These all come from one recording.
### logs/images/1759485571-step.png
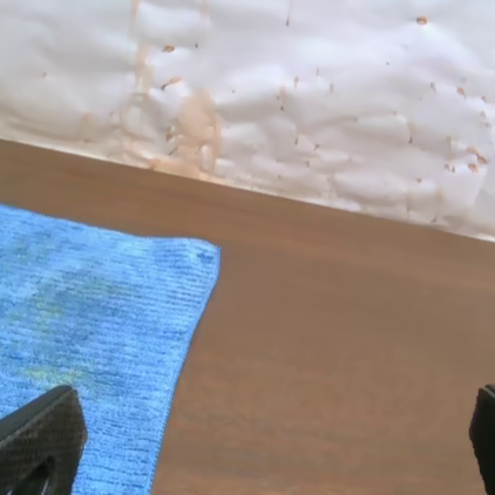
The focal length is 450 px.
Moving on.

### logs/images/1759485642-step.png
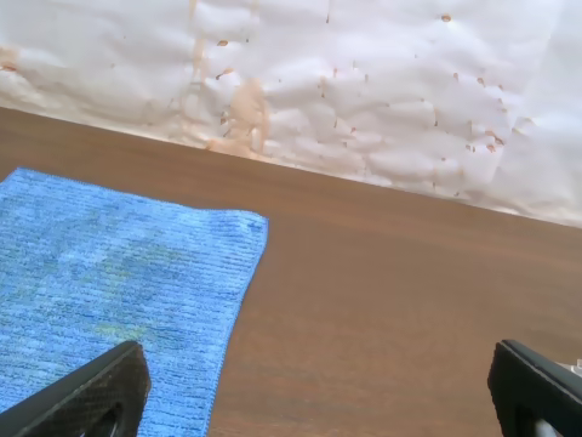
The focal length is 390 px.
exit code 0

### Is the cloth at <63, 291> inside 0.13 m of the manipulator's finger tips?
no

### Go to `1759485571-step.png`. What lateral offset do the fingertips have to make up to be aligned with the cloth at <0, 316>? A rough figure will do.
left 0.21 m

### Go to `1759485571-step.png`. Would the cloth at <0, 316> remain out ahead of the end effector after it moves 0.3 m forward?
no

